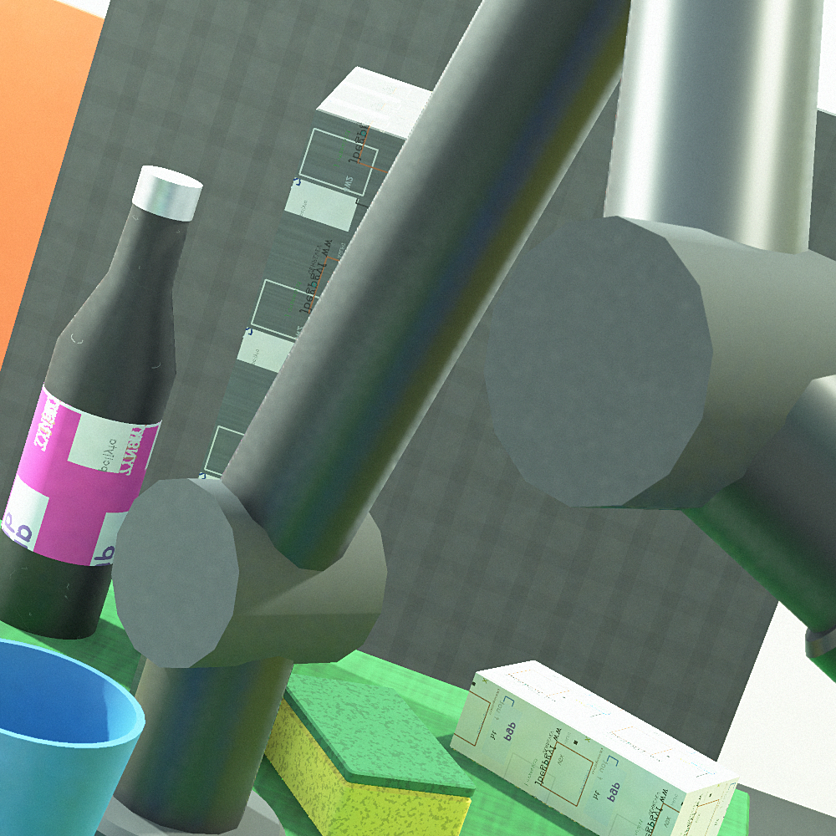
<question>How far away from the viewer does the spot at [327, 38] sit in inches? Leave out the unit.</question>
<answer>63.8</answer>
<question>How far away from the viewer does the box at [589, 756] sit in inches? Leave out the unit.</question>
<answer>47.7</answer>
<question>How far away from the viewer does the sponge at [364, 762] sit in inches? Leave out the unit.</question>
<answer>43.6</answer>
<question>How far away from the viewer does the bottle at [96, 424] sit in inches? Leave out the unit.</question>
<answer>47.1</answer>
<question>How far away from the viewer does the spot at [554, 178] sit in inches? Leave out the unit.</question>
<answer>35.3</answer>
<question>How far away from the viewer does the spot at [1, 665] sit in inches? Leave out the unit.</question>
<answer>35.4</answer>
